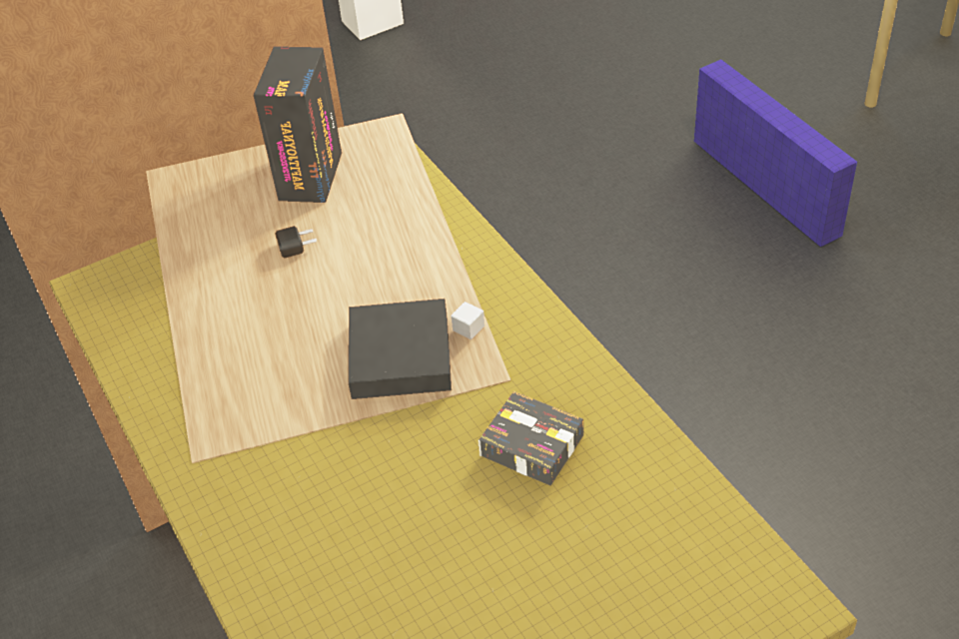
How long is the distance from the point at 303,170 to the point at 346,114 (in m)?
1.646

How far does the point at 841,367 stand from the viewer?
97.90 inches

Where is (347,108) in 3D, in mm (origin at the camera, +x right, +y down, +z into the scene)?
(-338, -540, 3184)

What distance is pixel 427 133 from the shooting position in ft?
10.146

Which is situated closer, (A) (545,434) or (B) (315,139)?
(A) (545,434)

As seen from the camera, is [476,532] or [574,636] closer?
[574,636]

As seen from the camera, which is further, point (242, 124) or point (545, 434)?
point (242, 124)

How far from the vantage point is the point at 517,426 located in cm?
129.1

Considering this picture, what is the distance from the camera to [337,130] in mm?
1632

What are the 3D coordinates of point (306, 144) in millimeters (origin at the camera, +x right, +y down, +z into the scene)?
(-213, -215, 1529)

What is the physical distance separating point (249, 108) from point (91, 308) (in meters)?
0.485

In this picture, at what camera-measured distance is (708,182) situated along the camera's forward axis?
2899 mm

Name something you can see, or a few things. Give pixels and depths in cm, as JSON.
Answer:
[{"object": "box", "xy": [531, 437], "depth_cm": 128.0}]

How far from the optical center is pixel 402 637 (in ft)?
3.817

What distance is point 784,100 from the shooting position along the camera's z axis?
309.4cm

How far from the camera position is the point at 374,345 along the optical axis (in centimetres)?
138.0

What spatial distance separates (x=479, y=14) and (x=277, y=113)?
80.65 inches

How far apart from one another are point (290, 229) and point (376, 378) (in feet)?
0.921
